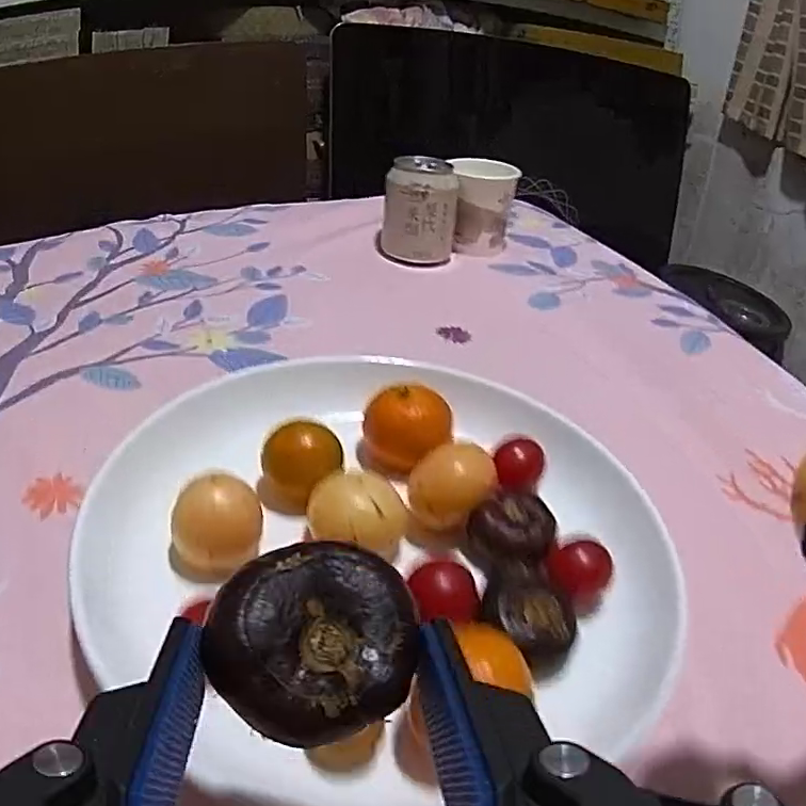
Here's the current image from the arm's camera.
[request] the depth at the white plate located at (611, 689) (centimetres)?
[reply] The camera is 22.8 centimetres from the white plate located at (611, 689).
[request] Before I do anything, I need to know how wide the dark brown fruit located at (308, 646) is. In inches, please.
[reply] I'd estimate 1.6 inches.
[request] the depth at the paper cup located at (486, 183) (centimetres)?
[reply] It's roughly 53.6 centimetres from the lens.
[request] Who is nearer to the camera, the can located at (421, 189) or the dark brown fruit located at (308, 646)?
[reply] I'd say the dark brown fruit.
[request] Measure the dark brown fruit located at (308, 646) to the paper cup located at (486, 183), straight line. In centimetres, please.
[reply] About 53.9 centimetres, straight-line.
